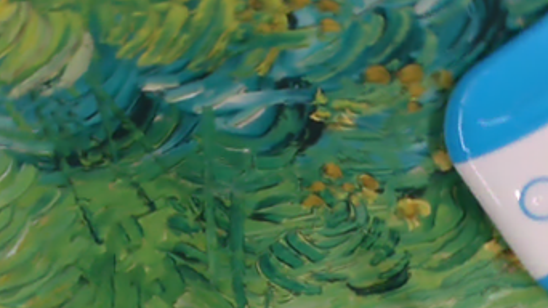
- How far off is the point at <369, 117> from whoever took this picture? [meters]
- Approx. 0.457 m.
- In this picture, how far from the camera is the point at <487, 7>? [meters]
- Approx. 0.451 m.
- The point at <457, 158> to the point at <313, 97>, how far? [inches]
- Approx. 3.8 in.
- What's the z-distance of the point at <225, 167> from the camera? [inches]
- Approx. 18.0 in.
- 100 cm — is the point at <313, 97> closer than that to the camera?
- Yes.
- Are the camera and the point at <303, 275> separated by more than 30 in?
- No.
